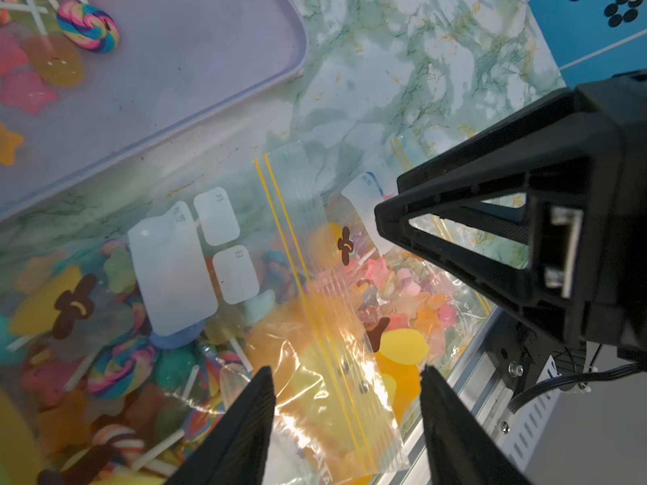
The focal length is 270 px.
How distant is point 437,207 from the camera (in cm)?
10.6

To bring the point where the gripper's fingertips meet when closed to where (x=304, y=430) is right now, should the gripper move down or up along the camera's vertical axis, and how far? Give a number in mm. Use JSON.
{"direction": "down", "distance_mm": 54}

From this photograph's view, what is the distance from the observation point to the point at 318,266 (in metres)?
0.178

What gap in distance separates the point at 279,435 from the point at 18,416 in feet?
0.360

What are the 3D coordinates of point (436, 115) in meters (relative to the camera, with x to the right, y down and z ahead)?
(0.116, -0.122, 0.264)

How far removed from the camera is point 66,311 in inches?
4.96

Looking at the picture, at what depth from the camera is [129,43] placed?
0.172m

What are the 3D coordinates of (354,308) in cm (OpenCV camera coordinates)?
(2.2, 4.1, 18.5)

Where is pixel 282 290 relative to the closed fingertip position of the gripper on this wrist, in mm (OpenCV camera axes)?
(-30, -19, 68)

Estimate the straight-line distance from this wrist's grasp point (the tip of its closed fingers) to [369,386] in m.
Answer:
0.090

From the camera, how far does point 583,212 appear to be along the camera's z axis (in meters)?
0.067

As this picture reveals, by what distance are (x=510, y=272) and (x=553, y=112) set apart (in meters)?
0.061

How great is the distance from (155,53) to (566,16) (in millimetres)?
545

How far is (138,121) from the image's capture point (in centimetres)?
17.2

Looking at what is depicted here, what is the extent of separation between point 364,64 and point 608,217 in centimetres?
22.9

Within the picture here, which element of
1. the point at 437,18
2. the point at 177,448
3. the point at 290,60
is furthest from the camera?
the point at 437,18

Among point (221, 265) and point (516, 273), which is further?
point (221, 265)

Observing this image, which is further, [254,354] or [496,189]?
[254,354]

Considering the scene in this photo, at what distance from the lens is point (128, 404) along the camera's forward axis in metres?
0.134

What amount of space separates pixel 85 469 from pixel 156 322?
0.182ft

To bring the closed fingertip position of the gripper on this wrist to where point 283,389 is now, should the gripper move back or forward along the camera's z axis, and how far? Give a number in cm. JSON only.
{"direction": "forward", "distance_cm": 6.2}

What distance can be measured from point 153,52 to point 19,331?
158 mm

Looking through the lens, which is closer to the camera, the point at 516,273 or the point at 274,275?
the point at 516,273

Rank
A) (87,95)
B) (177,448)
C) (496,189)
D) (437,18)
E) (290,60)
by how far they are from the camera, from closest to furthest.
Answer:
(496,189)
(177,448)
(87,95)
(290,60)
(437,18)

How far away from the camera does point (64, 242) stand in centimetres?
15.7

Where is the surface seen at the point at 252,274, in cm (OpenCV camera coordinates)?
(-3.9, 1.6, 15.7)

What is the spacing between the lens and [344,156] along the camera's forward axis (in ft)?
0.732
